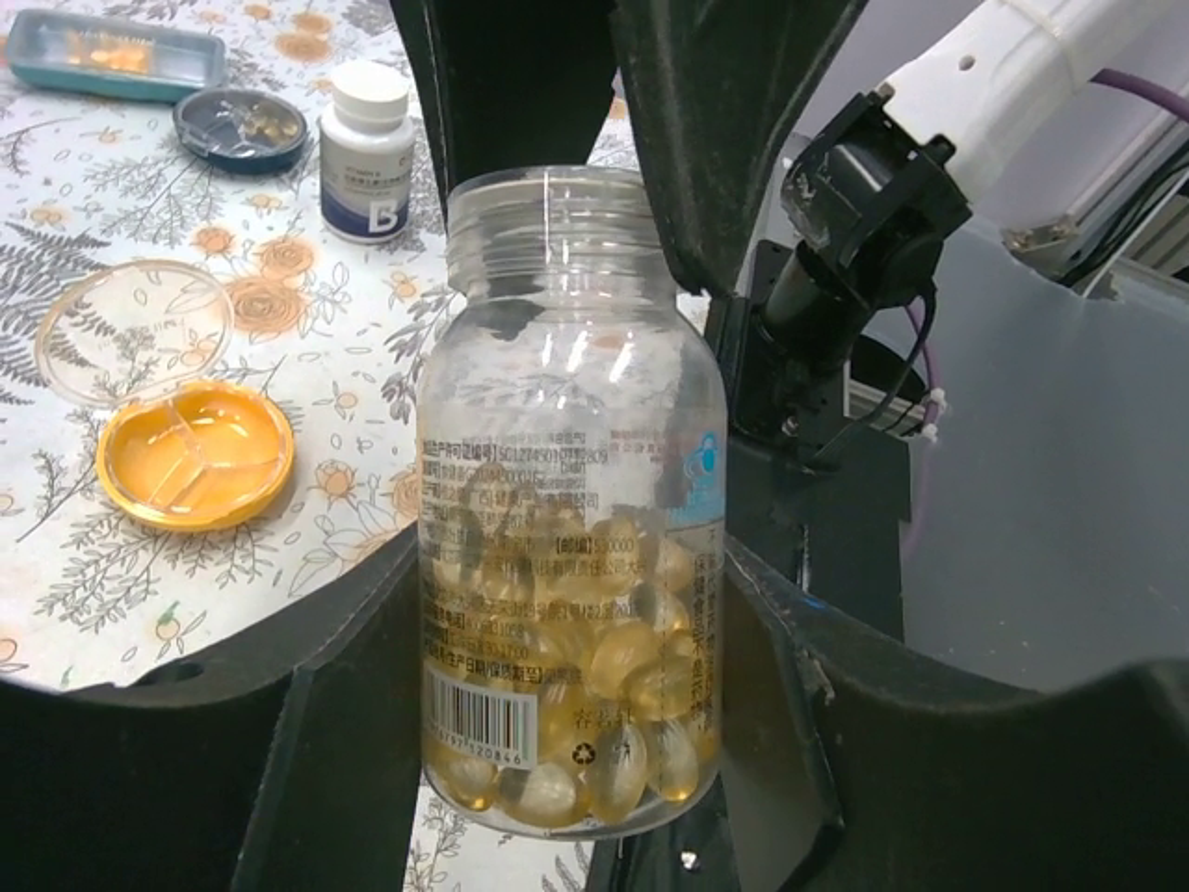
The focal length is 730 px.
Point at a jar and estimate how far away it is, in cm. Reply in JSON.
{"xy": [571, 400], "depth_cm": 10.3}
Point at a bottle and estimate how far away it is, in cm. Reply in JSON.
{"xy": [368, 138], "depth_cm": 38.0}
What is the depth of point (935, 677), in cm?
7.4
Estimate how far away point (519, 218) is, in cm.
10.7
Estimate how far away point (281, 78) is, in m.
0.509
